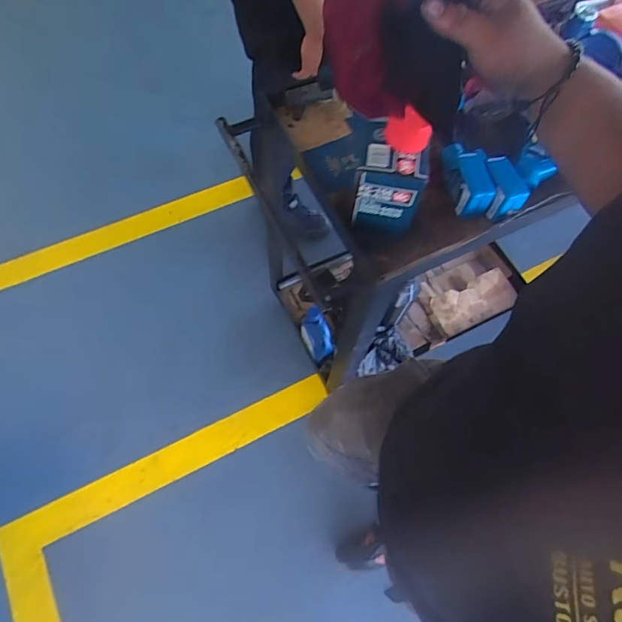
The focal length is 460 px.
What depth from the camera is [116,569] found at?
4.397 feet

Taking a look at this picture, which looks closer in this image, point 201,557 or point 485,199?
point 485,199

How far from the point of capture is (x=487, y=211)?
31.34 inches

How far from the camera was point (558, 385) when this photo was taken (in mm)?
600

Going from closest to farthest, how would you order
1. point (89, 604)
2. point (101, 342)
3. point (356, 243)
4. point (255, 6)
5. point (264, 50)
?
point (356, 243) < point (255, 6) < point (264, 50) < point (89, 604) < point (101, 342)

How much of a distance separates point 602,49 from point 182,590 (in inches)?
67.24

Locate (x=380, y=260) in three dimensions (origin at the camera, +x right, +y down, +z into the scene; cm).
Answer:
(11.4, -8.3, 75.2)

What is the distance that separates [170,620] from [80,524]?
1.383ft

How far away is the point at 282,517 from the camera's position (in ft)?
5.06

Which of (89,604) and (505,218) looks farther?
(89,604)

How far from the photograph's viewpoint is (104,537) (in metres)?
1.33

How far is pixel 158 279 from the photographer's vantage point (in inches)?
64.94

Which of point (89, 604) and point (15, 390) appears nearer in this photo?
point (89, 604)

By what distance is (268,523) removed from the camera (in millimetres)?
1529

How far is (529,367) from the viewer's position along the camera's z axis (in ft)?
2.04

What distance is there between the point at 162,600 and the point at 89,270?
1.09m

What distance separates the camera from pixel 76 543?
1301 millimetres

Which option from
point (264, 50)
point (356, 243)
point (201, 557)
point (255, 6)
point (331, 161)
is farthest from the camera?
point (201, 557)

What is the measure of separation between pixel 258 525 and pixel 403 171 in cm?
128.9

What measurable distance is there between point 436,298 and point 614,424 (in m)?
0.97

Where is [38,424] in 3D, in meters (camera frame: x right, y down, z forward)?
(-0.932, 0.387, 1.569)

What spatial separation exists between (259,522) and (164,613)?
371 mm

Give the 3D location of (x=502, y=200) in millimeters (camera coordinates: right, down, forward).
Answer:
(312, -180, 749)
